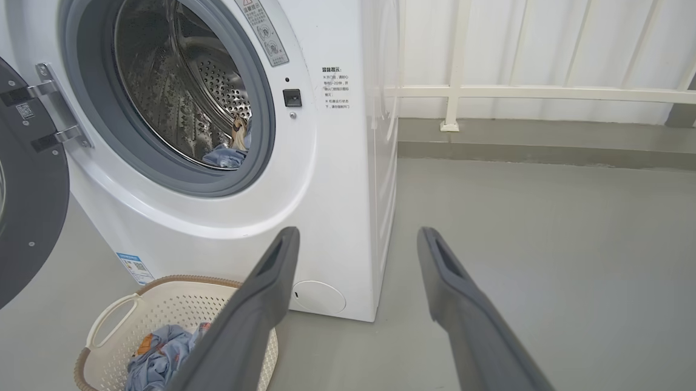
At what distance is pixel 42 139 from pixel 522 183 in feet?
3.669

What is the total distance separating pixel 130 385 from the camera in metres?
0.460

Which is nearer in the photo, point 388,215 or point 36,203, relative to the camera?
point 36,203

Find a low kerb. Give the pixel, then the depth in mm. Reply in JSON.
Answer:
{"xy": [568, 145], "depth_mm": 967}

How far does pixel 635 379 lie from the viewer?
0.447 metres

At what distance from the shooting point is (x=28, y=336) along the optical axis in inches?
23.95

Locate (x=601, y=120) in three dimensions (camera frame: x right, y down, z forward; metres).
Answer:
(0.945, -0.281, 1.075)

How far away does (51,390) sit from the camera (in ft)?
1.681

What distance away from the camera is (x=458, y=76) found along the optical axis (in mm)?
998

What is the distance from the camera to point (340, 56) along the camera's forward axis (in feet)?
0.967

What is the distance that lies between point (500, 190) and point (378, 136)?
0.666 meters

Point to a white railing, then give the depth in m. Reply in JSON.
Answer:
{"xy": [537, 94], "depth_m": 0.993}

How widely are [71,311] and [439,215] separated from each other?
92.4 centimetres

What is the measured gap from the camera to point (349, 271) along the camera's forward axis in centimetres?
47.7

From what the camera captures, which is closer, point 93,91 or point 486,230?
point 93,91

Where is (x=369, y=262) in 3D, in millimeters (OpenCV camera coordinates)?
(32, 102, 455)

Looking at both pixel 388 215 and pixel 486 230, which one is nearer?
pixel 388 215

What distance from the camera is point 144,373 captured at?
46.8 centimetres

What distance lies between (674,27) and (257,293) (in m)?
1.365
